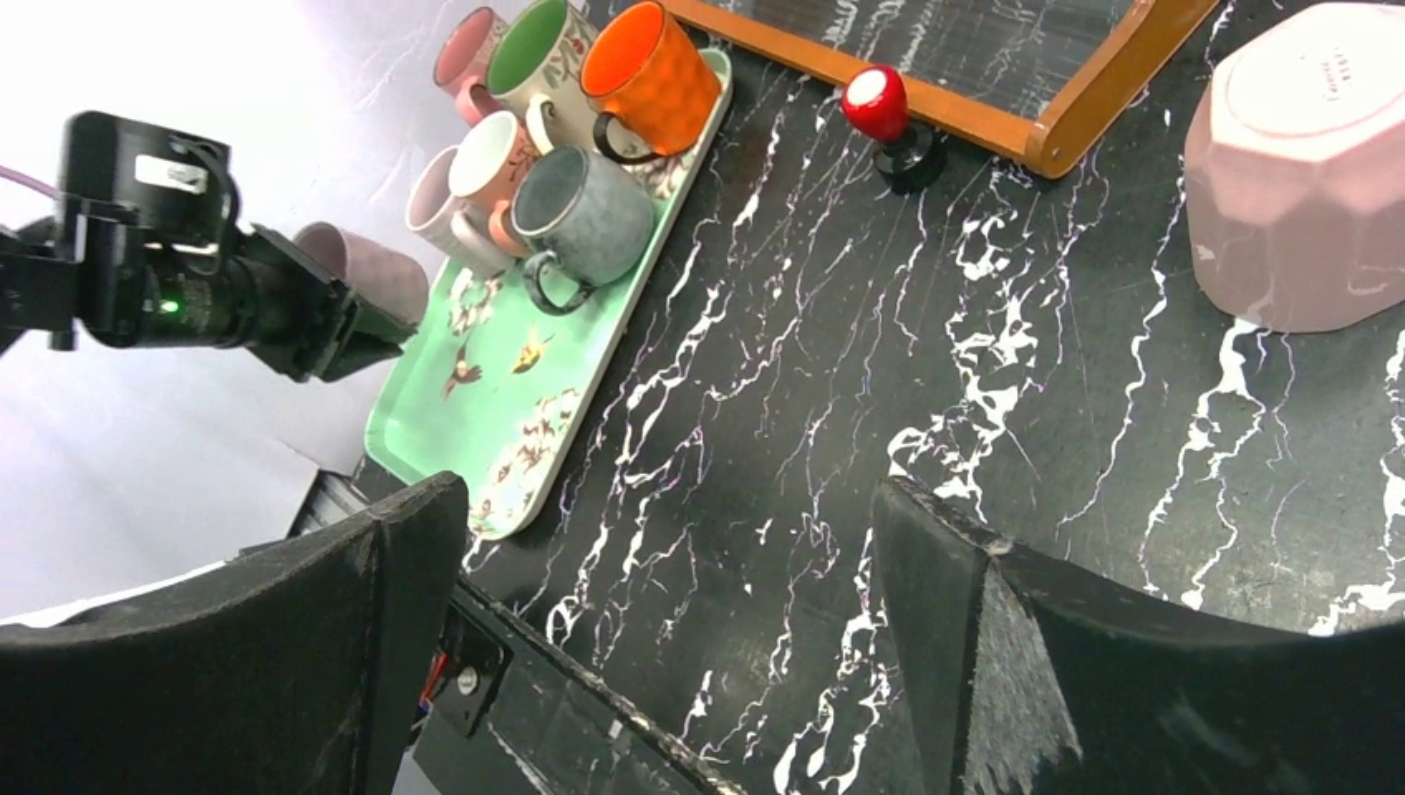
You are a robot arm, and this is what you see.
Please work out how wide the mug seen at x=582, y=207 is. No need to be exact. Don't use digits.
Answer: One hundred ten millimetres.
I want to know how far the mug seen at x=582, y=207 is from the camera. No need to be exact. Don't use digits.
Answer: Five hundred fifteen millimetres.
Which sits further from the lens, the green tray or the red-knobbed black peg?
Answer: The green tray.
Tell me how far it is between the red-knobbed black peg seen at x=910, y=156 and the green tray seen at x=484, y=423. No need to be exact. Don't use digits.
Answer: Four hundred twelve millimetres.
